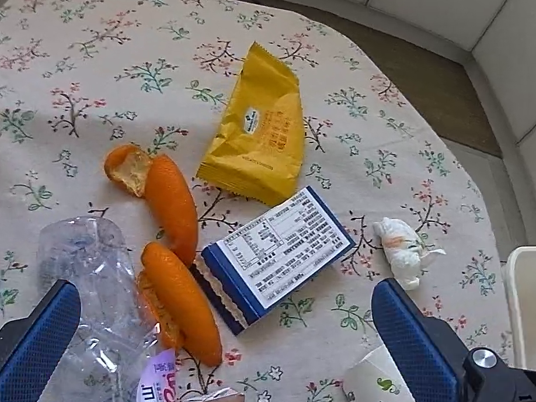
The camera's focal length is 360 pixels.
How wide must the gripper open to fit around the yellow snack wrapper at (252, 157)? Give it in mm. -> 69 millimeters
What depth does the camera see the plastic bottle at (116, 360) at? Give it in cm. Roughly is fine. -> 17 centimeters
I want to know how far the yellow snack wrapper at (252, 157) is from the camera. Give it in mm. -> 268 millimeters
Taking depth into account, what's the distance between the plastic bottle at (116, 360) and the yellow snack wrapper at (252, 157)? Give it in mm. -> 170 millimeters
